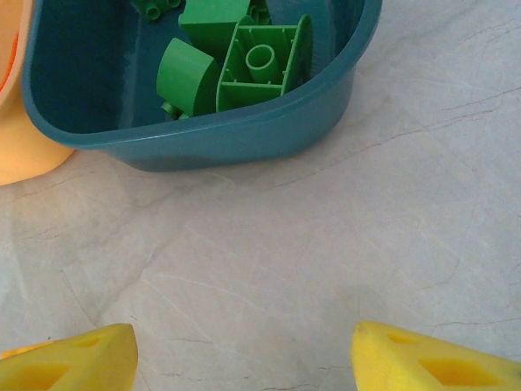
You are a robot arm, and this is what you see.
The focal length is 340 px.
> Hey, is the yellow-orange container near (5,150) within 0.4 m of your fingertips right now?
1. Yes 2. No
1
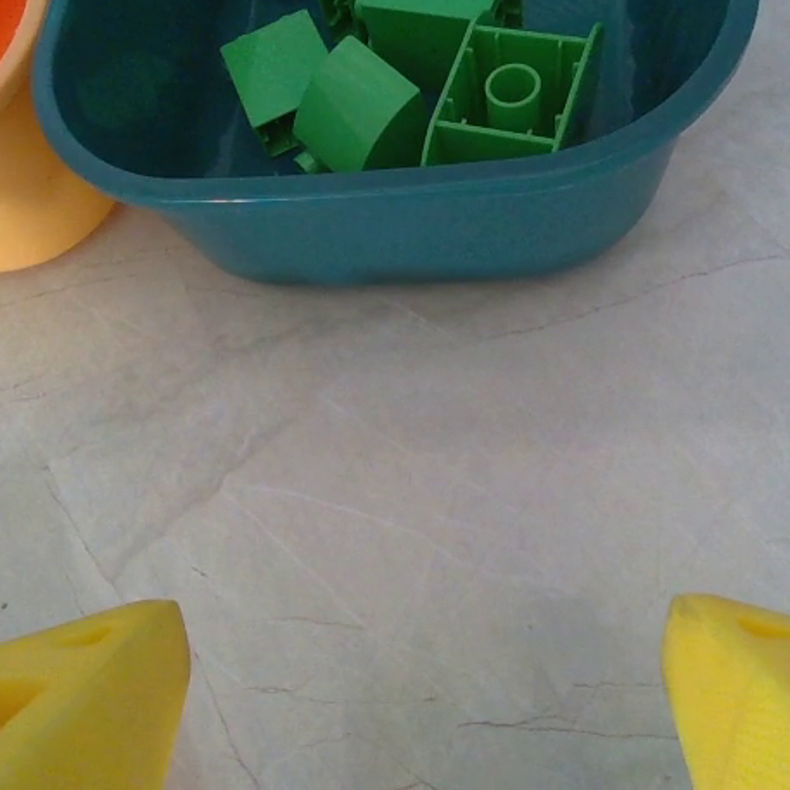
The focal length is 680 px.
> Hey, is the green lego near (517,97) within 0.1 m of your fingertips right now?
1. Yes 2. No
2
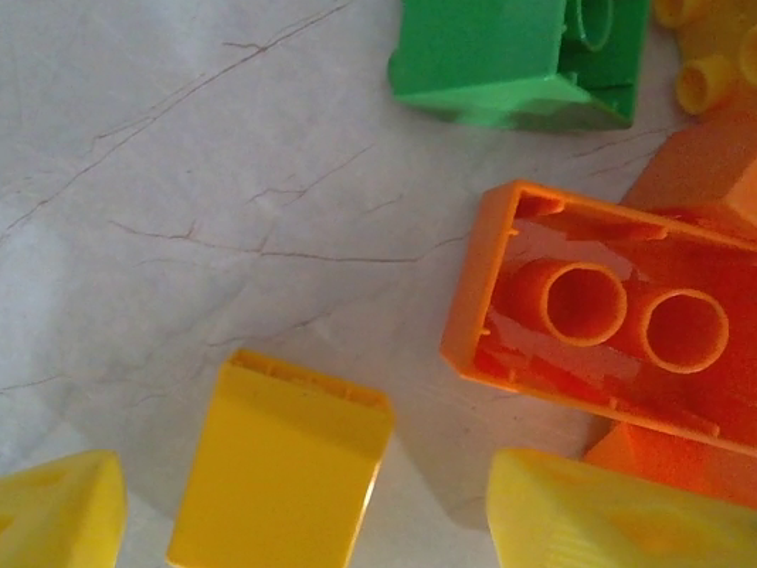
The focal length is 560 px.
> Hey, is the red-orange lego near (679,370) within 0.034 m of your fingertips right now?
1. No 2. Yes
1
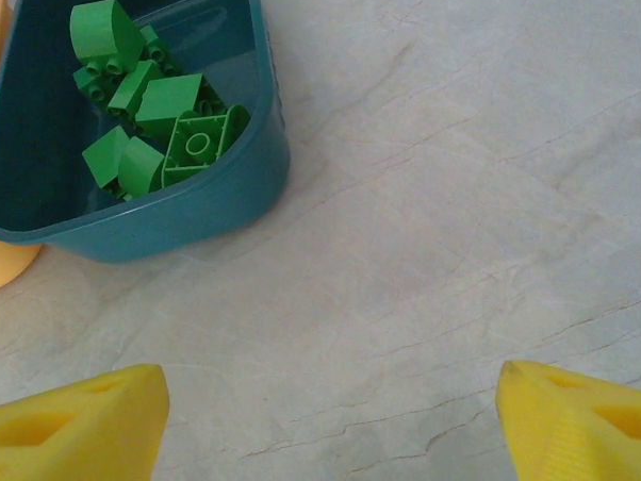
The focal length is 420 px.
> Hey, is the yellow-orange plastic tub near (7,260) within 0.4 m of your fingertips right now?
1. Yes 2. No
1
